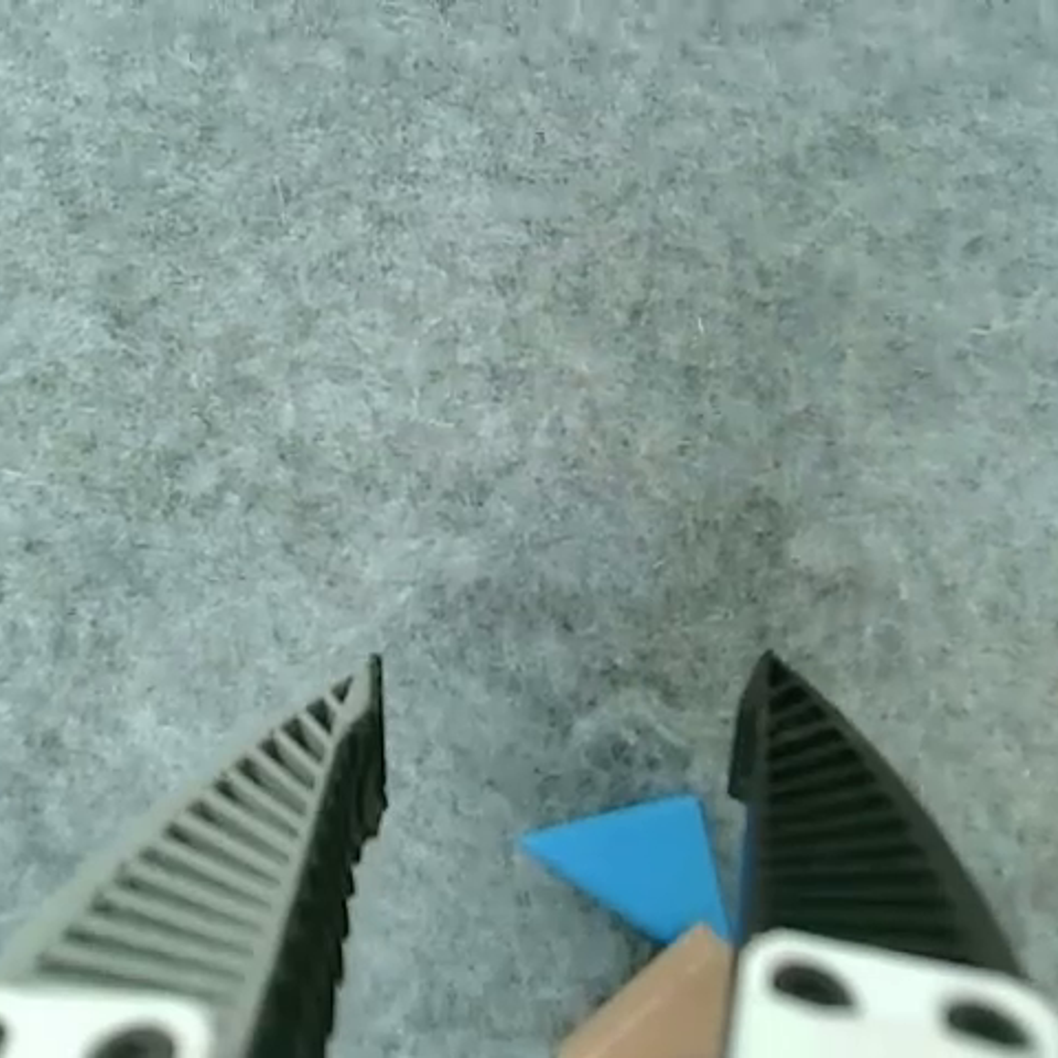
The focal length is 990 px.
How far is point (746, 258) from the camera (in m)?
0.211
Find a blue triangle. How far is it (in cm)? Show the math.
Position in the image: (644, 862)
Endpoints: (607, 811), (638, 928)
Size in the image = sqrt((638 - 607)^2 + (928 - 811)^2) = 121 px
Physical size ≈ 2.0 cm
Depth = focal length * physical size / size in the image = 990 * 2.0 / 121 = 16.4 cm
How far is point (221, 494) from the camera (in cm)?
19.2
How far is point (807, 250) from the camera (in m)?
0.213
